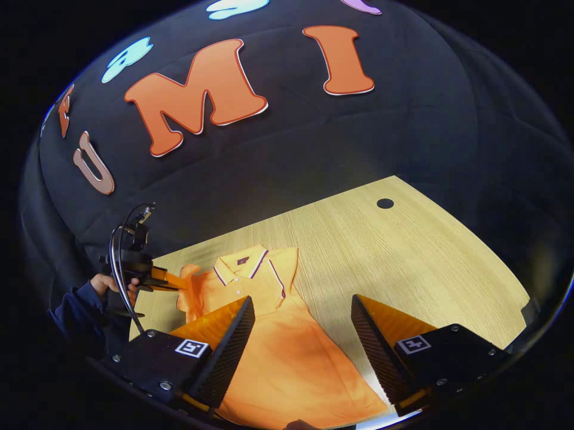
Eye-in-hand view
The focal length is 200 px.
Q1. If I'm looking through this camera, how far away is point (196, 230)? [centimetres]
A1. approx. 66.6 centimetres

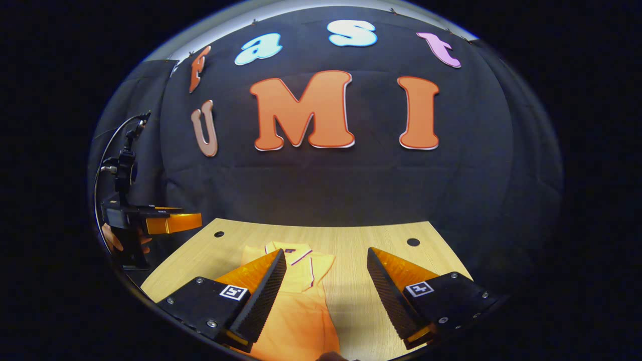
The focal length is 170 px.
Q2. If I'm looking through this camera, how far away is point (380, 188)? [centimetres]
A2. approx. 56.9 centimetres

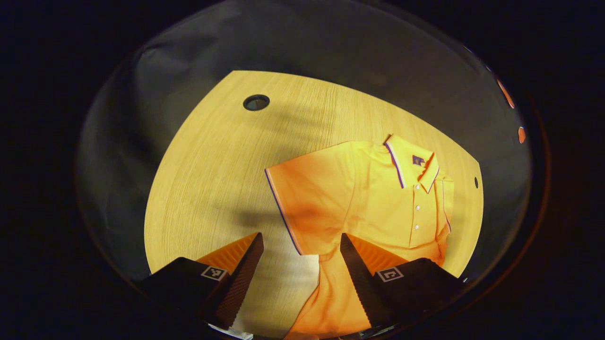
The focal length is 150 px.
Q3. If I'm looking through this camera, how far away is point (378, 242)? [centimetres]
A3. approx. 21.1 centimetres

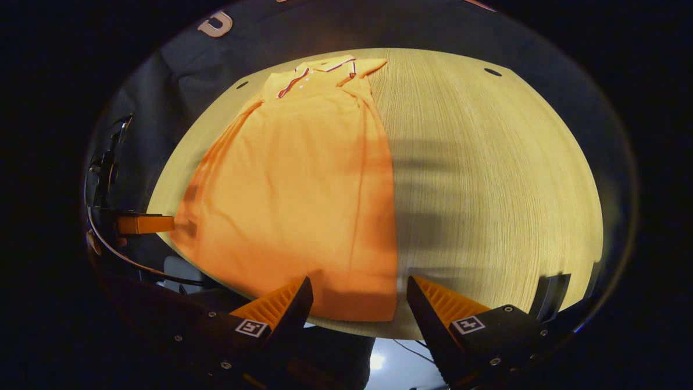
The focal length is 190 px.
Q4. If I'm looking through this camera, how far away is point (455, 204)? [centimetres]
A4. approx. 16.0 centimetres

